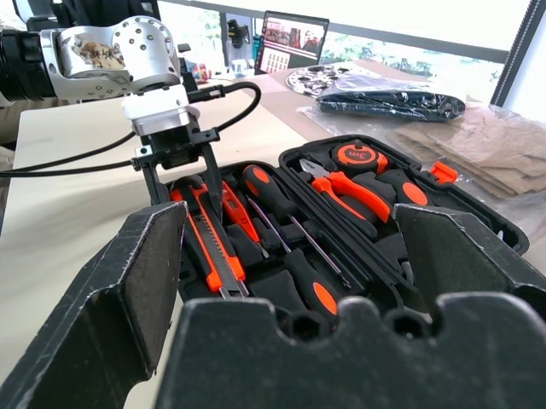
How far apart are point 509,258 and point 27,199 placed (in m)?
0.455

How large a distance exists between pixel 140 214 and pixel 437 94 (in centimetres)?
53.8

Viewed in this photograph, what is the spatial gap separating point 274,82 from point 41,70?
507 millimetres

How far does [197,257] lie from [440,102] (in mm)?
434

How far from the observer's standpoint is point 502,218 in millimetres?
305

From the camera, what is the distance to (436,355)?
0.043 m

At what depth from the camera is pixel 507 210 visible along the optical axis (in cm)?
36.3

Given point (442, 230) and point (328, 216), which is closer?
point (442, 230)

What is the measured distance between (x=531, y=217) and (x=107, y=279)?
0.427 m

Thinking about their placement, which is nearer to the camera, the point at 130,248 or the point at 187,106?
the point at 130,248

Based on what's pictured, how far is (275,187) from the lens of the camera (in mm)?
351

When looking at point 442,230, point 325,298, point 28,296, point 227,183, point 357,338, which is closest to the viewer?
point 357,338

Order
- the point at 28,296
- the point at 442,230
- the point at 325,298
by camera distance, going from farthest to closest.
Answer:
the point at 28,296
the point at 325,298
the point at 442,230

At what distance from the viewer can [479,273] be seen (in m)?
0.064

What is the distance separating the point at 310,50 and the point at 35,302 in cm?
92.6

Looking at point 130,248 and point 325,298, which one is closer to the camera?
point 130,248

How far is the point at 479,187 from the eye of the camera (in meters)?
0.384

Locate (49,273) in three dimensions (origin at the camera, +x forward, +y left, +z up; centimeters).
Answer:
(29.8, 19.7, -6.1)

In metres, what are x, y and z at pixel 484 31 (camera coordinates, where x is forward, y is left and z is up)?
(0.803, -0.518, 0.419)

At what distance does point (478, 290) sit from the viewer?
65 mm

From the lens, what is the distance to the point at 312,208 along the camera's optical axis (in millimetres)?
325

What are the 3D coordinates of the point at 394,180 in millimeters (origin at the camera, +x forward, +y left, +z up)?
(362, -135, 26)

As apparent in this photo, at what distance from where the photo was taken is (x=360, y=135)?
1.453 ft
